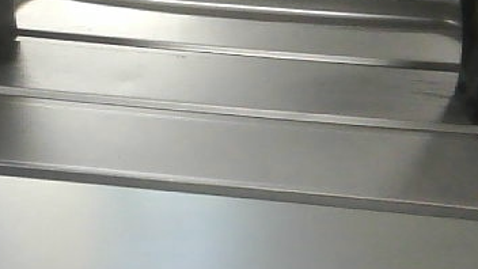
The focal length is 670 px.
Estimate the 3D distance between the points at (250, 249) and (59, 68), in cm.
161.1
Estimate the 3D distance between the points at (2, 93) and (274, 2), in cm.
14.1
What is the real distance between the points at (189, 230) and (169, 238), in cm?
7.2
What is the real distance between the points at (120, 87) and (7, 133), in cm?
5.4
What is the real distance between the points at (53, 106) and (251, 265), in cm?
155.1
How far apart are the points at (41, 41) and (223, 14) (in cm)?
9.2
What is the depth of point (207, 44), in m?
0.321
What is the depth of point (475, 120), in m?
0.267
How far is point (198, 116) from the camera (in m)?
0.279
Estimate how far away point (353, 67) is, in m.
0.304
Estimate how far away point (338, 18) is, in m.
0.335
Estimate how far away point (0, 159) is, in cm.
25.6
